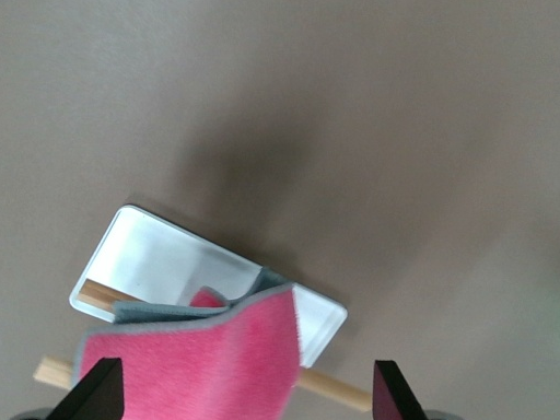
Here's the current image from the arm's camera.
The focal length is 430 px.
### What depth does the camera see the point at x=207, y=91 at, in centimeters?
About 33.3 cm from the camera.

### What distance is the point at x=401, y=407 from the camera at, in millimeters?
The depth is 118 mm.

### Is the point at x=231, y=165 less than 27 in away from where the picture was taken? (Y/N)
Y.

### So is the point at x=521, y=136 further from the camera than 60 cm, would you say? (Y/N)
N.

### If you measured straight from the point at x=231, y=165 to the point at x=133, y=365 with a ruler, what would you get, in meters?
Estimated: 0.175 m.

